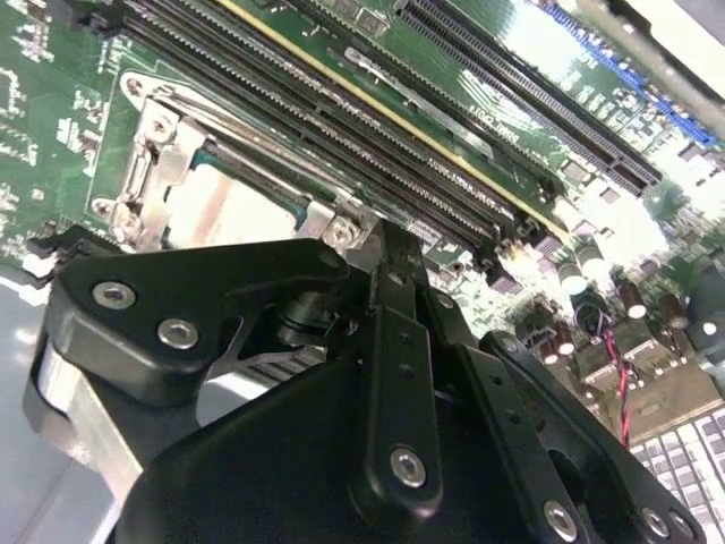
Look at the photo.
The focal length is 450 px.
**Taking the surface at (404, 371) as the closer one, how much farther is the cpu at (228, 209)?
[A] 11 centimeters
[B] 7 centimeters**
B

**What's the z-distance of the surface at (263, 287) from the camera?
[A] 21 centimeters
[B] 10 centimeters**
B

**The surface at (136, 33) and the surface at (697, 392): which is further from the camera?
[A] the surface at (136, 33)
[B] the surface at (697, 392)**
B

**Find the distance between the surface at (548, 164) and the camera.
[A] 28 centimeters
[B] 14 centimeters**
B

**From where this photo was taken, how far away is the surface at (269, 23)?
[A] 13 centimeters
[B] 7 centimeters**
A

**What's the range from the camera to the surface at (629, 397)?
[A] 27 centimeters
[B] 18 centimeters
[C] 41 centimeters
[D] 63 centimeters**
B

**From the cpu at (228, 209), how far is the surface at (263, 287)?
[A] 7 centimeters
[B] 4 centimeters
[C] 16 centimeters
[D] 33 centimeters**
A

